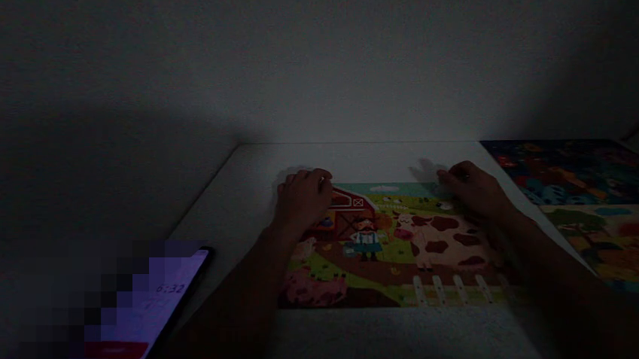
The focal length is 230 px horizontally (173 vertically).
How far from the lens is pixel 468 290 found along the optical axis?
274 mm

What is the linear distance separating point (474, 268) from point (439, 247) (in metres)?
0.048

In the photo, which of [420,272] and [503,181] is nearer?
[420,272]

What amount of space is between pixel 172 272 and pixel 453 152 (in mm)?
536

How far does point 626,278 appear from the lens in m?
0.251

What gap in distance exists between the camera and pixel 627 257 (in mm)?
267

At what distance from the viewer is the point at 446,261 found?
0.993 feet

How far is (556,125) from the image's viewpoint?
45.8 centimetres

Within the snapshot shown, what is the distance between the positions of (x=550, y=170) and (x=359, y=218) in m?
0.404

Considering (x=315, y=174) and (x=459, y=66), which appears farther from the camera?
(x=459, y=66)

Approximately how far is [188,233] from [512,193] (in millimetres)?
532

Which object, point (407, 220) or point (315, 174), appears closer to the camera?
point (407, 220)

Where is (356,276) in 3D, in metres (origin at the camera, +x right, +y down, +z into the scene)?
(0.049, 0.157, 0.309)

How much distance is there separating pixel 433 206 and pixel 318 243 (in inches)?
7.62

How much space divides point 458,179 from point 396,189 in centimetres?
10.6

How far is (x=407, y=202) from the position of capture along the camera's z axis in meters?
0.382

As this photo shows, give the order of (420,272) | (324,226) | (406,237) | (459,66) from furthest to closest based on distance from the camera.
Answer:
(459,66) > (324,226) > (406,237) > (420,272)

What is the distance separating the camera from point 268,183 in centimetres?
47.0

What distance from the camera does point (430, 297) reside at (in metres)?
0.277

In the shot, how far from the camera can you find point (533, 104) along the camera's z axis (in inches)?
17.76

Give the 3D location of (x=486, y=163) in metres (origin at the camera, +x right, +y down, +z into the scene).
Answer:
(0.342, -0.040, 0.431)

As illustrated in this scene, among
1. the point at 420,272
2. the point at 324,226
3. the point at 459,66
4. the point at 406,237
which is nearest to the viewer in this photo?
the point at 420,272

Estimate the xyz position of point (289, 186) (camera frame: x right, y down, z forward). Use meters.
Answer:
(-0.044, 0.013, 0.389)
